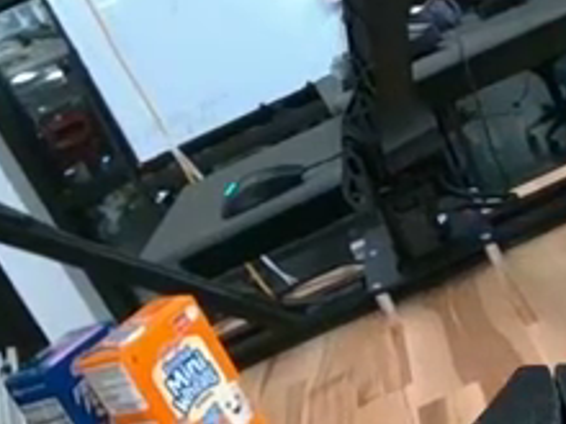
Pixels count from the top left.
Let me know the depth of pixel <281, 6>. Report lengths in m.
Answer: 2.98 m
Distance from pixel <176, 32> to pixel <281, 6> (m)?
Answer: 0.36 m
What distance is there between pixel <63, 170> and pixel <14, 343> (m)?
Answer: 2.35 m
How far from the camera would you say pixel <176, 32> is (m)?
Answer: 3.00 m
